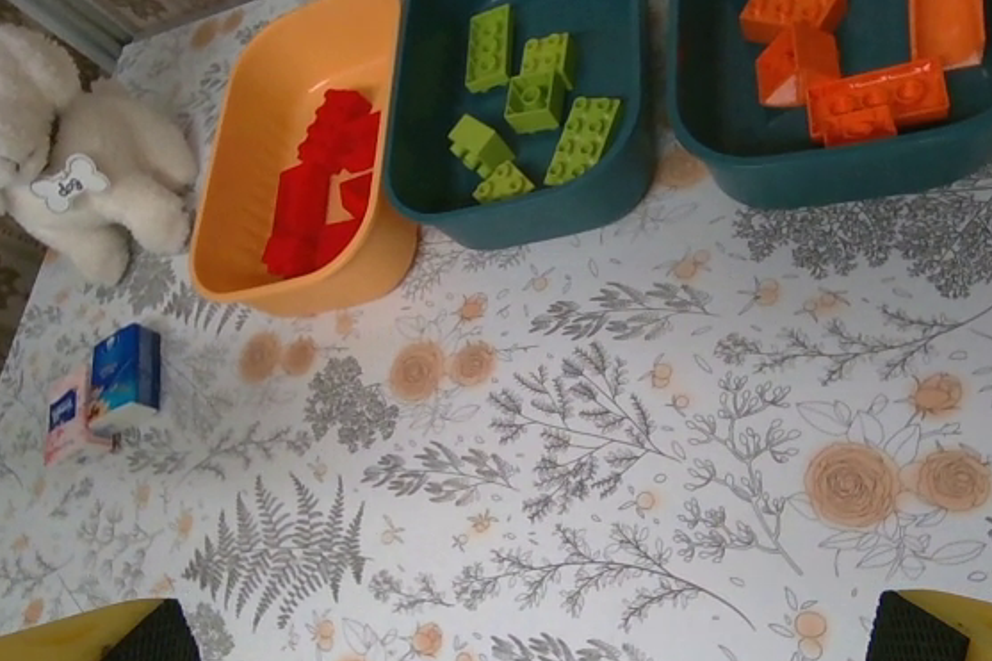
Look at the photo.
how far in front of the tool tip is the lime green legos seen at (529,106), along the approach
~403 mm
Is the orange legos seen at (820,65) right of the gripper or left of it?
right
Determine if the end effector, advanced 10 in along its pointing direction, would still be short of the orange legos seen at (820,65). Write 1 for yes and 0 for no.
1
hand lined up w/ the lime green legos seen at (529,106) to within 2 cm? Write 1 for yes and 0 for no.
0
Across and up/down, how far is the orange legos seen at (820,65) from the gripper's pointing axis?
right 158 mm, up 60 mm
